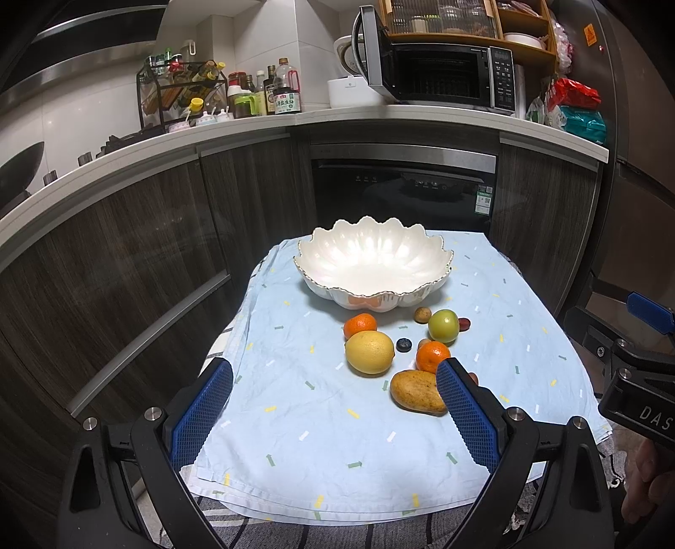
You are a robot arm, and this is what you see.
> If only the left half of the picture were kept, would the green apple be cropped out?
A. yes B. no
A.
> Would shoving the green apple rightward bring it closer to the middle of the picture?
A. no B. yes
A.
